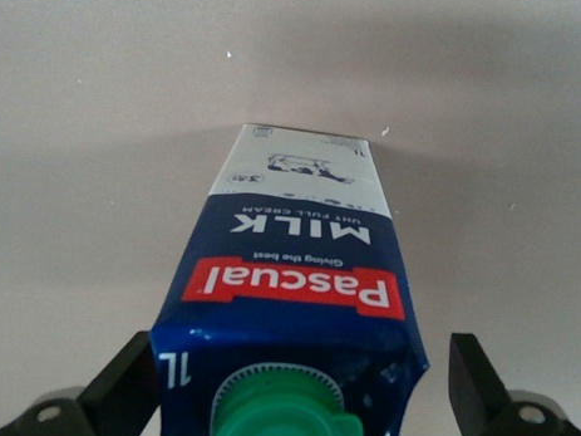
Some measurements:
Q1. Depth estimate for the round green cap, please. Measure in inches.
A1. 4.2

